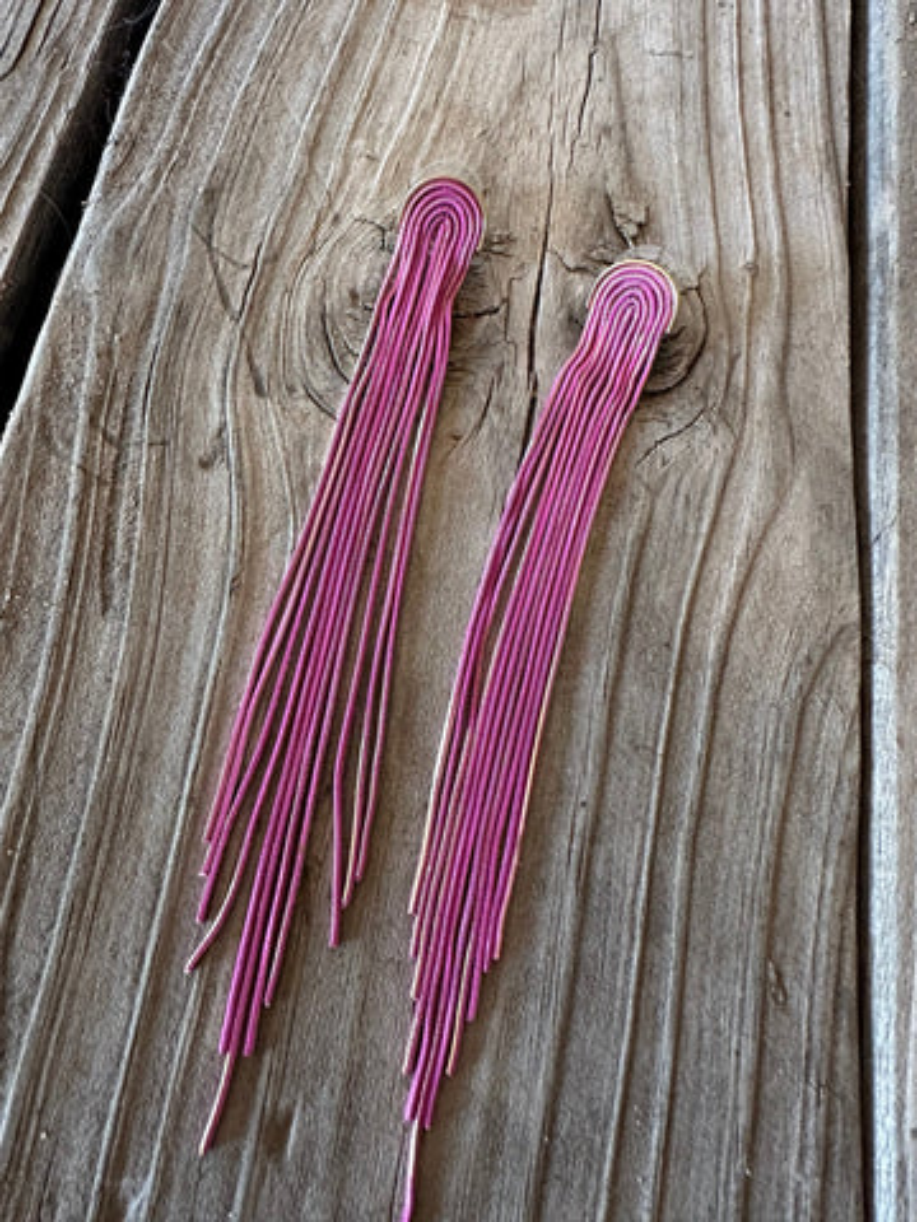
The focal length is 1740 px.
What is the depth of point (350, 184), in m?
0.231
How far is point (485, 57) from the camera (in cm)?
24.3
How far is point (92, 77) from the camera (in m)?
0.237
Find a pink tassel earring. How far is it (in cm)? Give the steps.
Position in the image: (334, 622)
Opposite edges: (205, 1149), (449, 179)
Apparent size = √((449 - 205)² + (1149 - 179)²) = 1000 px
True size ≈ 12.0 cm
Depth = focal length · true size / apparent size = 1740 · 12.0 / 1000 = 20.9 cm
